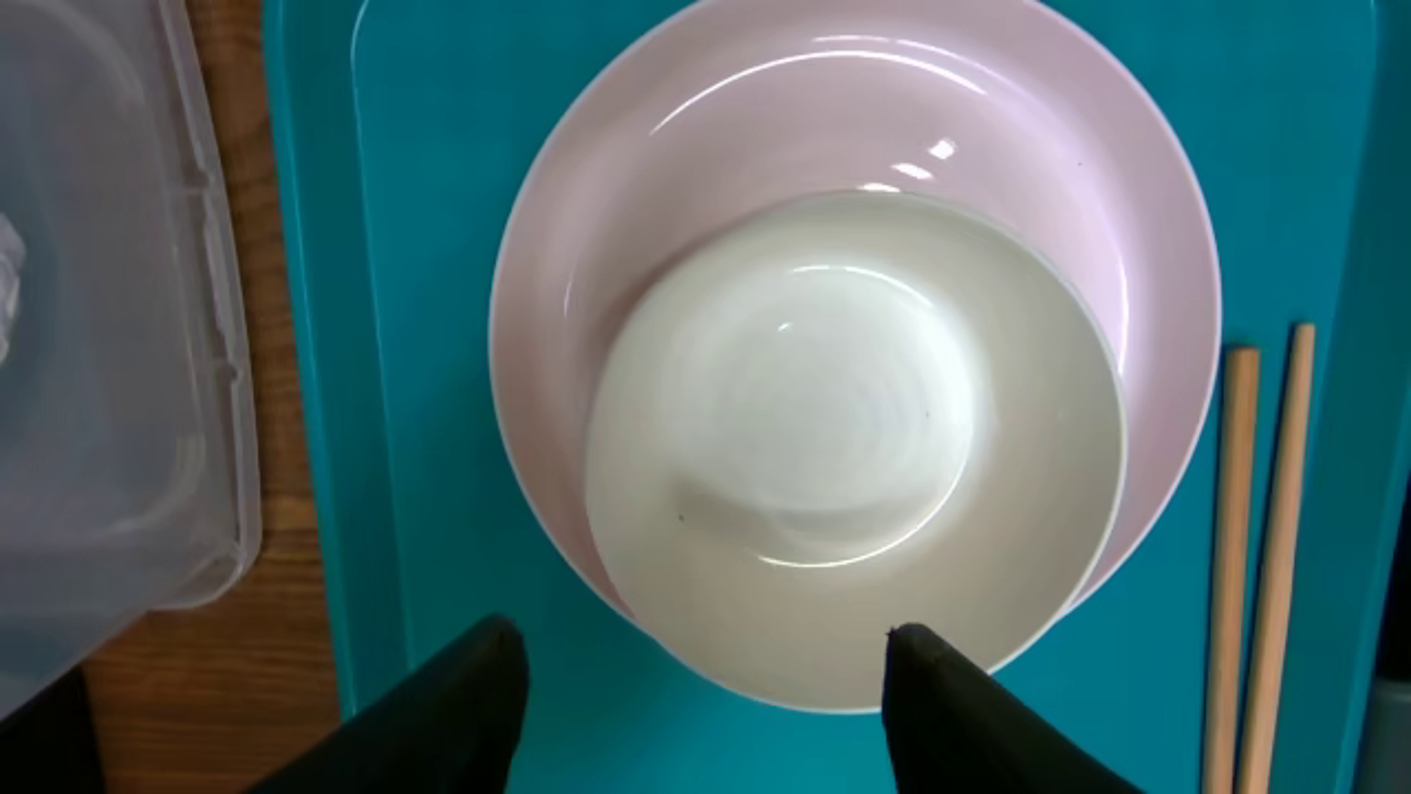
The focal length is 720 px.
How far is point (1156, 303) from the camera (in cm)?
18.7
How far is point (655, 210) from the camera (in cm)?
19.2
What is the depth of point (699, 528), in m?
0.21
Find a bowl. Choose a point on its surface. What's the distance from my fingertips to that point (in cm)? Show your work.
Where the fingertips would meet: at (699, 652), depth ~ 9.5 cm
Bowl: at (830, 453), depth ~ 20.5 cm
Forward = object depth - fingertip depth = 20.5 - 9.5 = 11.0 cm
Right of the fingertips ~ 3.6 cm
Down from the fingertips ~ -1.8 cm
Distance = sqrt(forward**2 + right**2 + down**2) = sqrt(11.0**2 + 3.6**2 + (-1.8)**2) = 11.7 cm
